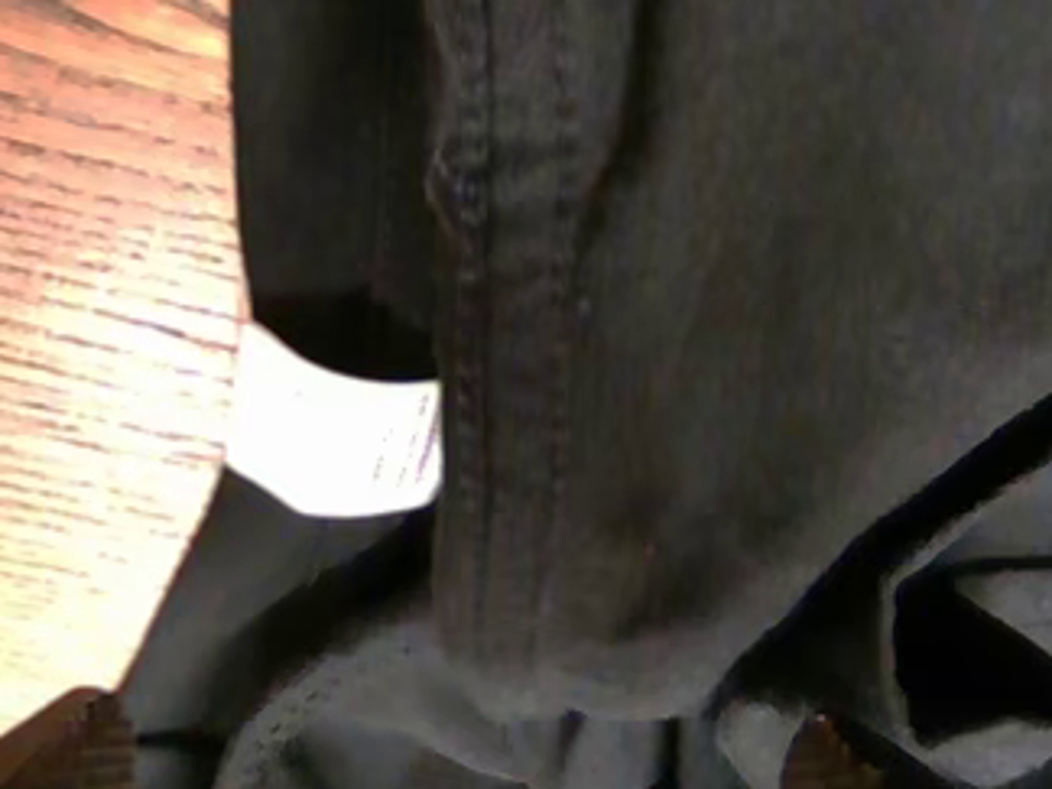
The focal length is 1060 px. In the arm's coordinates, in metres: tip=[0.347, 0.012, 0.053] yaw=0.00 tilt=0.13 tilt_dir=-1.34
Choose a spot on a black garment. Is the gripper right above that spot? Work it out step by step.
Black garment: pixel (904, 212)
Spot straight below the gripper: (448, 462)
Gap right in the image ≈ 0.054 m
Gap up in the image ≈ 0.029 m
Image right, in the arm's axes = (cos(yaw), sin(yaw)) = (cos(0.00), sin(0.00)) = (1.000, 0.000)
Image up, in the arm's axes = (-sin(yaw), cos(yaw)) = (0.000, 1.000)
Move = gap right × image right + gap up × image up = 0.054 × (1.000, 0.000) + 0.029 × (0.000, 1.000) = (0.054, 0.029) m
New position = tip + move = (0.347, 0.012) + (0.054, 0.029) = (0.401, 0.041) m
Length of the move = √(0.054² + 0.029²) = 0.061 m
Lined up (within 0.02 m)? 0.061 ≥ 0.02, so no
